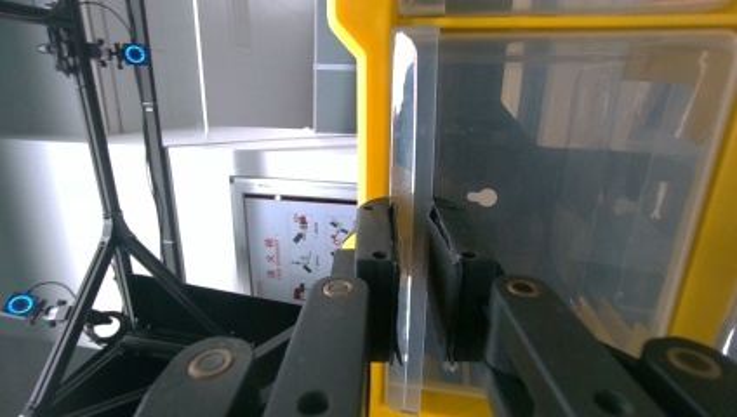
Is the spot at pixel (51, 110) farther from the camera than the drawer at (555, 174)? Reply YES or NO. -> YES
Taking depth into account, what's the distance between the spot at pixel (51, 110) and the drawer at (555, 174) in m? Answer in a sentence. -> distance from the spot at pixel (51, 110) to the drawer at (555, 174) is roughly 1.96 m
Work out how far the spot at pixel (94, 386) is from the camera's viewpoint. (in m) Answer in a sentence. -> From the lens, the spot at pixel (94, 386) is about 1.13 m away.
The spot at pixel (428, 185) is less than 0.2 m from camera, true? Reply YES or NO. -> YES
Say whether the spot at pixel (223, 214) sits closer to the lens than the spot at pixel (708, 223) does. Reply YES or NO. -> NO
